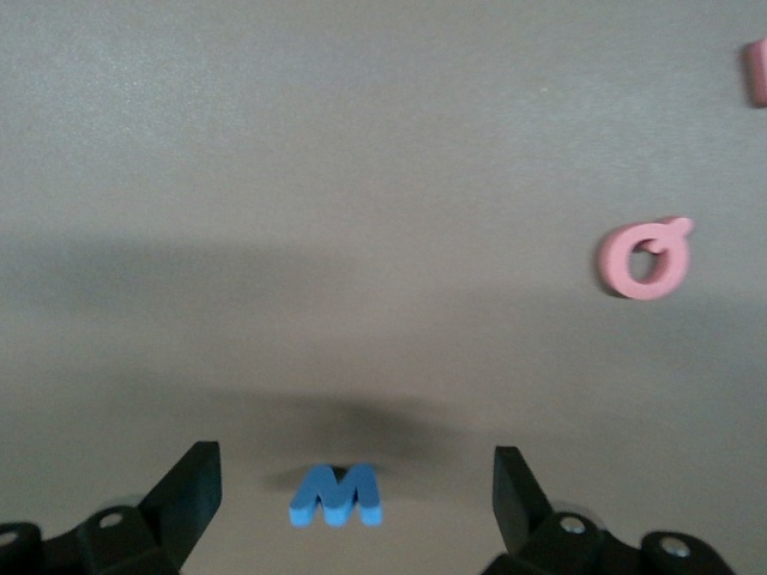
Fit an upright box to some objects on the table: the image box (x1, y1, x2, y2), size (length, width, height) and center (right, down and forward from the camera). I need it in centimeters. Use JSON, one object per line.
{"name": "blue letter M", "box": [290, 464, 382, 527], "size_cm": [3.7, 1.4, 3.0], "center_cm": [-1.9, 8.8, 20.2]}

